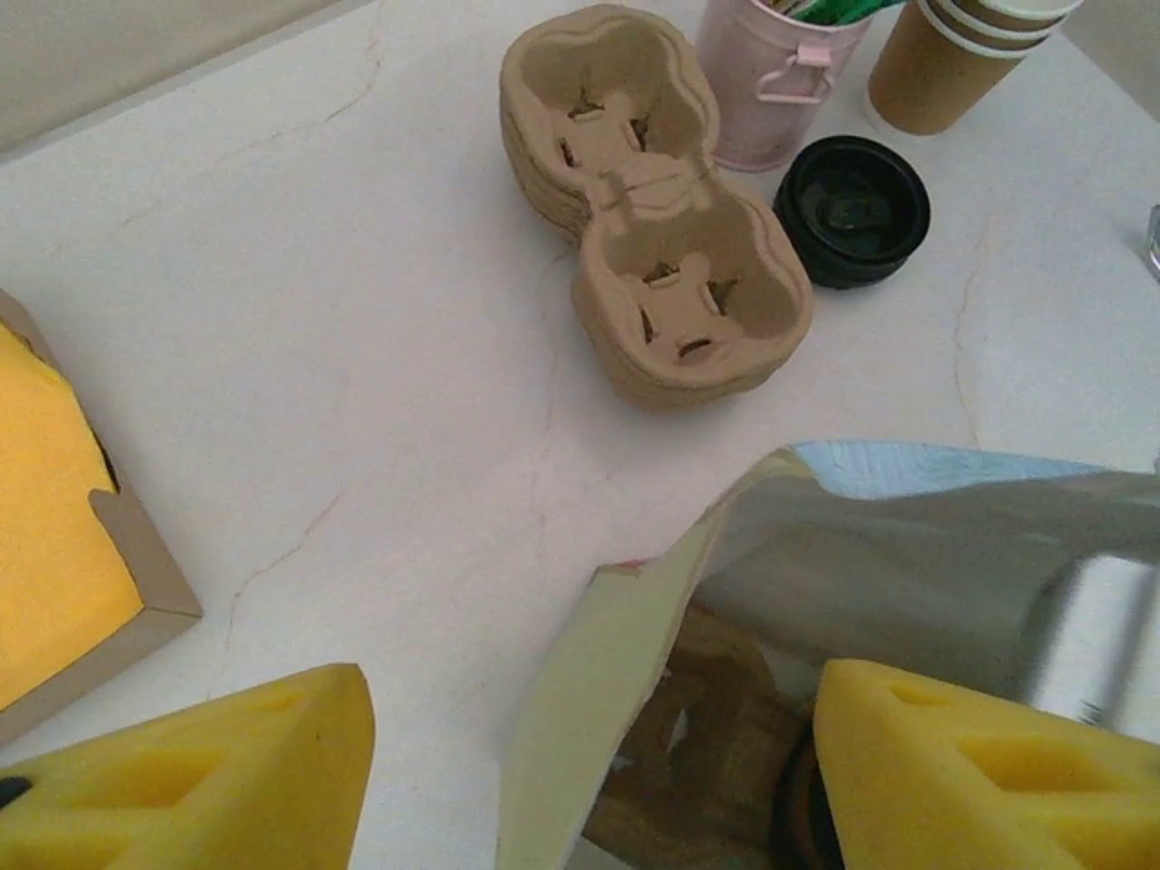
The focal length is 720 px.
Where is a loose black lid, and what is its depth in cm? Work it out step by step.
Position in the image: (852, 209)
Edges: (817, 140), (889, 274)
Size in pixels = √((889 - 817)² + (274 - 140)²) = 152 px
Real size ≈ 9.3 cm
Distance = focal length · real size / size in pixels = 720 · 9.3 / 152 = 44.1 cm
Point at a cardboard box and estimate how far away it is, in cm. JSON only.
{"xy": [156, 580], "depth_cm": 32.1}
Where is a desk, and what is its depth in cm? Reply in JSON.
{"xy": [327, 307], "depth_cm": 40.8}
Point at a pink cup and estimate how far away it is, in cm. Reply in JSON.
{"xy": [780, 73], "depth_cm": 38.6}
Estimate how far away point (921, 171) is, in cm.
48.9
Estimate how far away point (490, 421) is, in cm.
39.9
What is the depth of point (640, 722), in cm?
35.5
